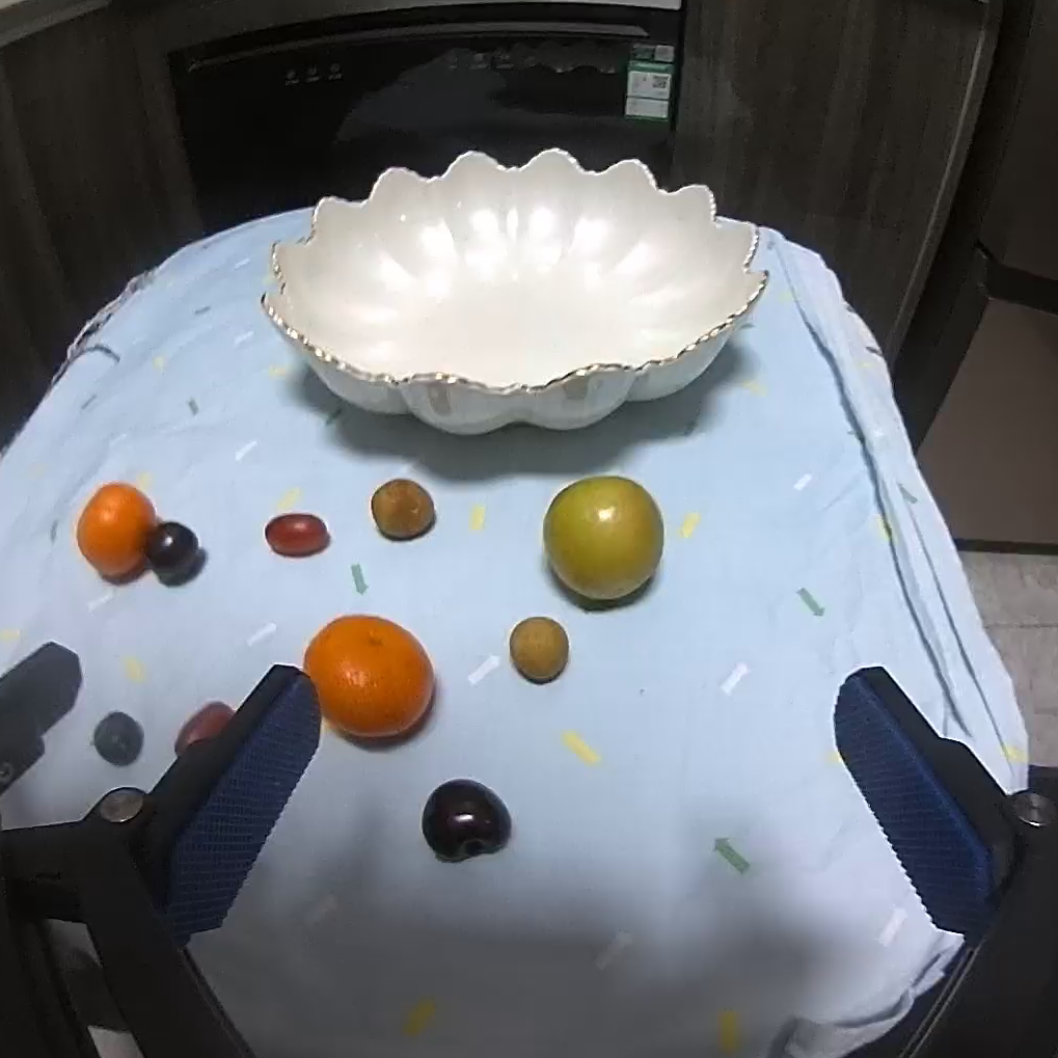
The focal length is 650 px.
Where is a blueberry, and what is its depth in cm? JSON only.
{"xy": [117, 737], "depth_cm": 18.9}
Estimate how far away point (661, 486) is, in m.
0.30
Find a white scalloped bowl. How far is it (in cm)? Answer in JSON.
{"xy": [515, 285], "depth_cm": 41.8}
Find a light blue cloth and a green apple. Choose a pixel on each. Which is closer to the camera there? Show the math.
Light blue cloth: pixel (733, 596), depth ~ 25.9 cm
Green apple: pixel (604, 538), depth ~ 23.4 cm
Comparison: 23.4 < 25.9
Answer: green apple
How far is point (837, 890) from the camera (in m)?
0.17
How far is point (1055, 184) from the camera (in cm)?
45.7
